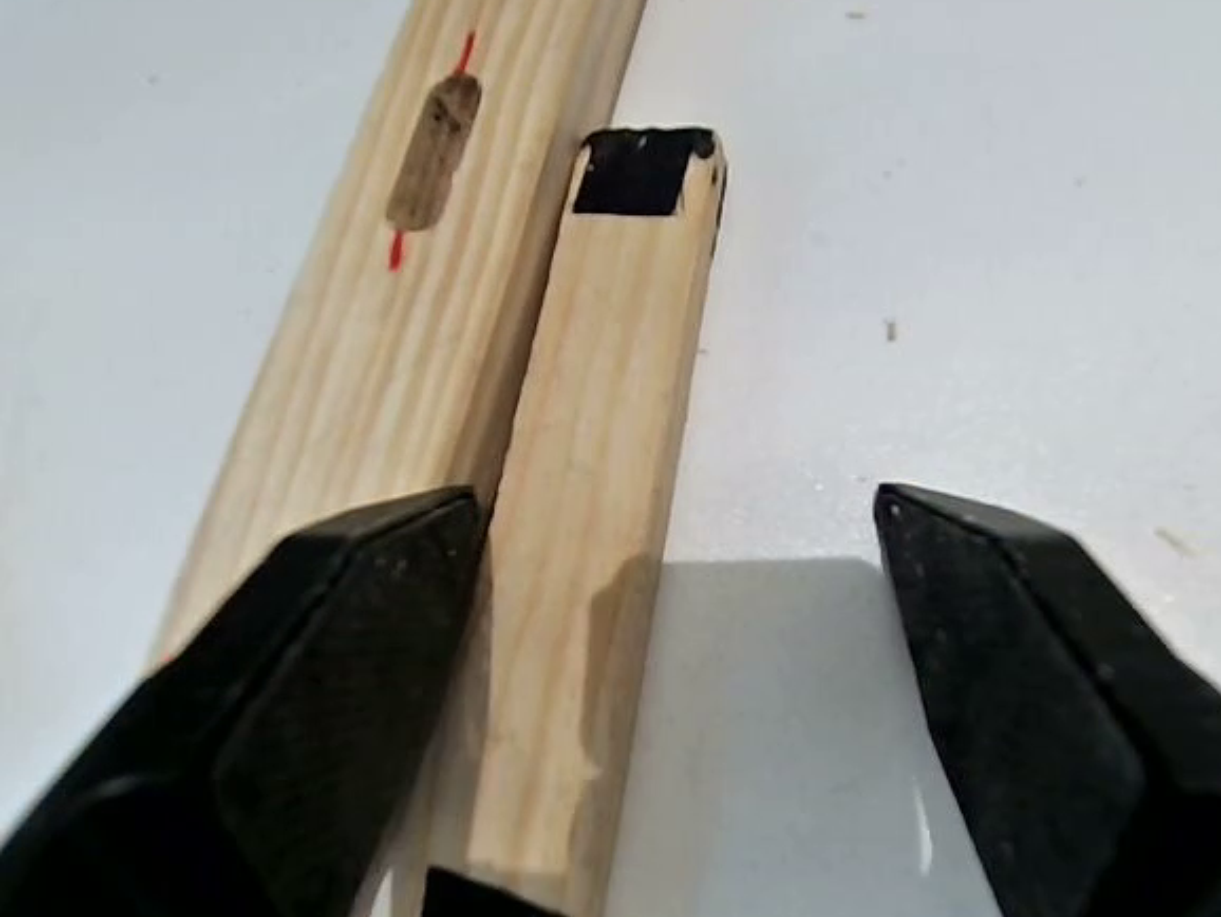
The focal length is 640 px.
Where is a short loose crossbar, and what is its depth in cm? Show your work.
Location: (603, 468)
Edge pixels: (517, 892), (651, 130)
Apparent span = sqrt((651 - 517)^2 + (892 - 130)^2) = 774 px
Real span: about 11.4 cm
Depth = focal length * real span / apparent span = 640 * 11.4 / 774 = 9.4 cm
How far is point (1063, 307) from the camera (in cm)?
9.9
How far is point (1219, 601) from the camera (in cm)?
8.4
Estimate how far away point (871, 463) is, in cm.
9.8
